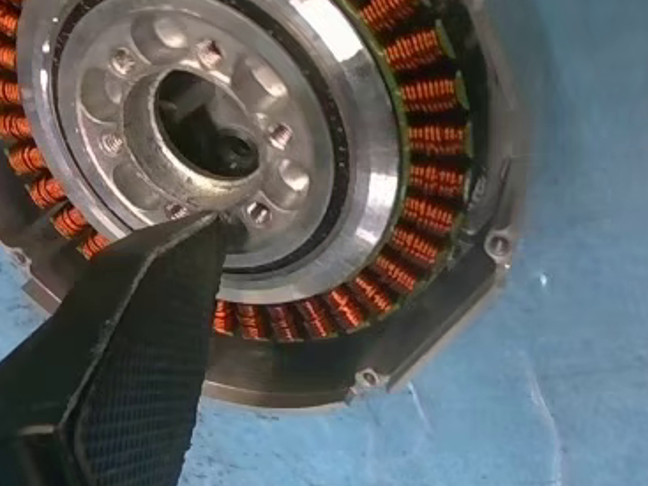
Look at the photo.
**Question:** Camera distance of the round grey cast-metal motor housing @ (200, 91)?
a. 5.1cm b. 3.6cm c. 7.3cm d. 10.5cm
**Answer:** d

**Question:** Compute the depth of the point at (112, 349) in camera coordinates.
a. 1.5cm b. 6.9cm c. 3.2cm
**Answer:** b

**Question:** Camera-to-point at (295, 147) range?
a. 4.5cm b. 9.9cm
**Answer:** b

**Question:** Camera-to-point at (293, 193) range?
a. 6.0cm b. 10.5cm
**Answer:** b

**Question:** distance between the point at (295, 147) and the round grey cast-metal motor housing @ (200, 91)?
**Answer:** 1.8cm

**Question:** Which lies at a shorter distance from the camera: the point at (532, 340) or the point at (557, 45)?
a. the point at (557, 45) b. the point at (532, 340)
**Answer:** a

